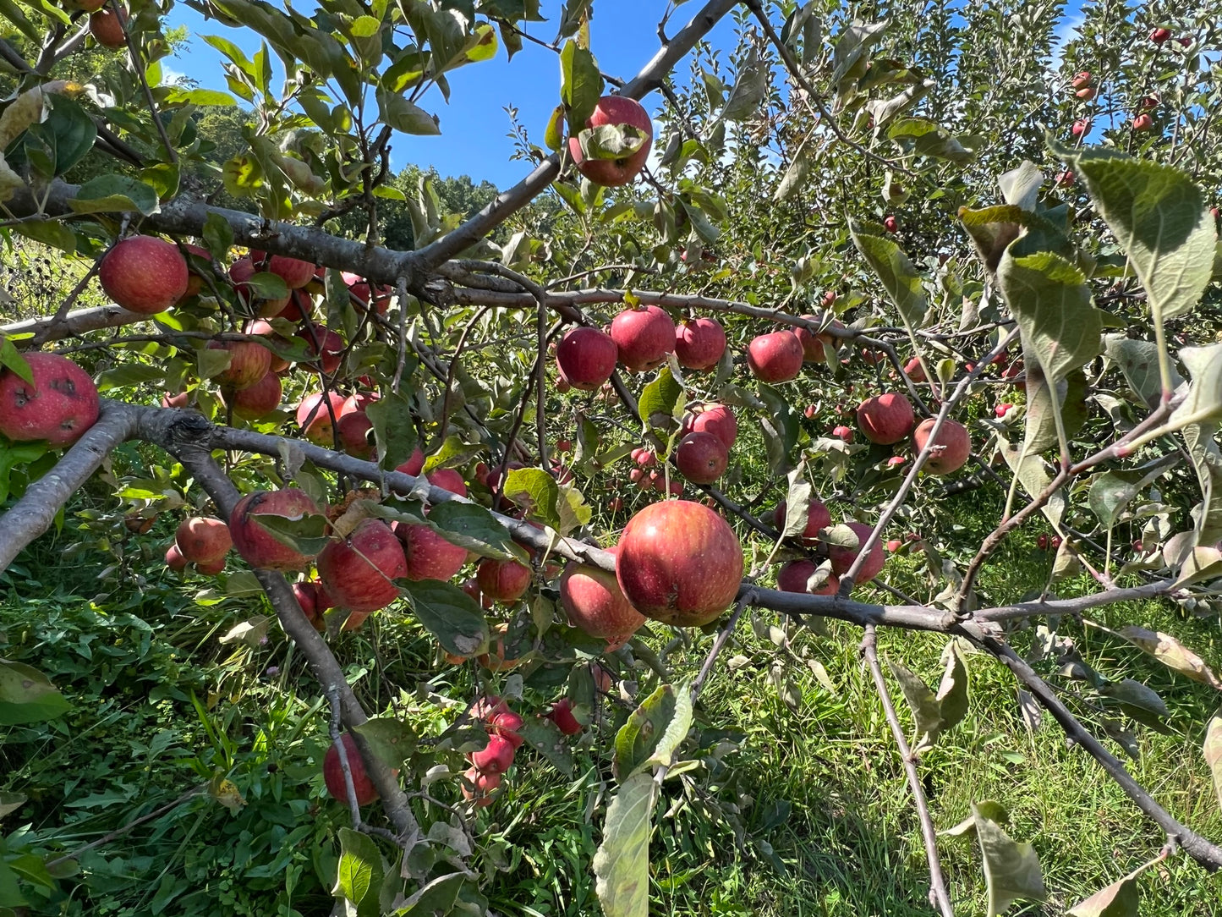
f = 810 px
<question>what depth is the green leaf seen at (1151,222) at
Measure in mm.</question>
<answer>324</answer>
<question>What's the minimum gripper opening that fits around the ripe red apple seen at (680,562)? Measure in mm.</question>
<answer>76</answer>
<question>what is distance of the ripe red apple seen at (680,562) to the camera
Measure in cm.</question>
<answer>47.8</answer>
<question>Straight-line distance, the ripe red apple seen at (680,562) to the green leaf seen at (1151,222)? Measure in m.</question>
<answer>0.281</answer>
